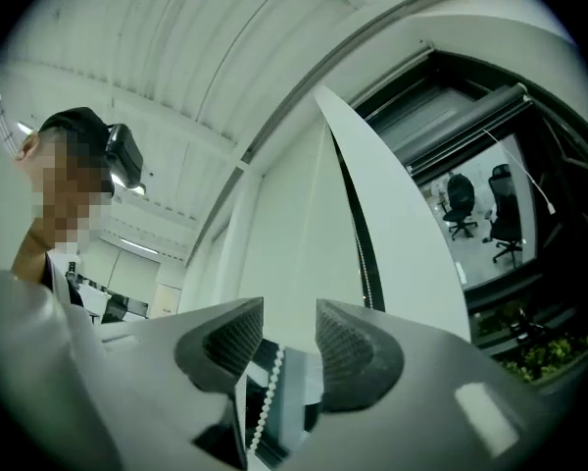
- In this picture, how far from the camera is pixel column 415, row 220?
- Approx. 0.152 metres.
- Find the distance between pixel column 288, row 290 and the camera.
- Approx. 0.502 metres.
- Judging from the image, how far is pixel column 220, row 184 from pixel column 288, row 290?
- Approx. 1.441 metres.
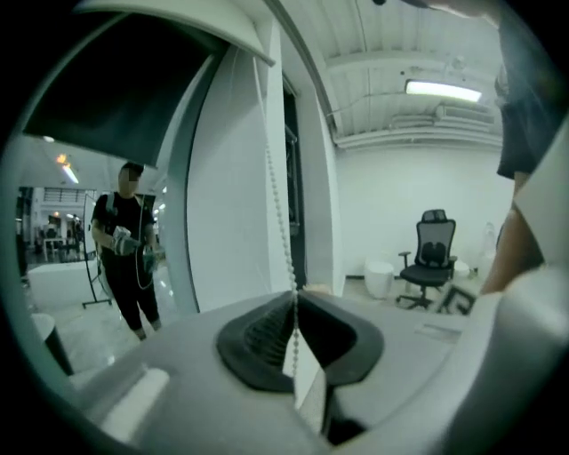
- In this picture, how far from the camera is pixel column 292, row 190?
- Approx. 1.065 metres.
- Find the distance between pixel column 242, row 154 and the camera.
- Approx. 0.272 metres.
- Judging from the image, how far is pixel column 244, row 234 from pixel column 259, row 191?
- Approx. 0.092 metres.
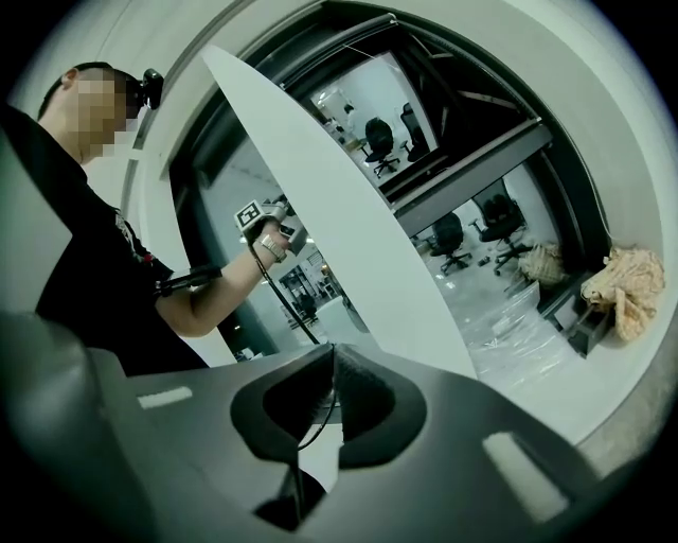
- In this picture, how far from the camera is pixel column 359, row 200?
- Approx. 0.161 metres.
- Find the distance between the blind at column 349, row 223 and the camera.
- Approx. 0.168 metres.
- Judging from the image, how far is the blind at column 349, row 223 from pixel column 406, row 180?
- Approx. 1.087 metres.
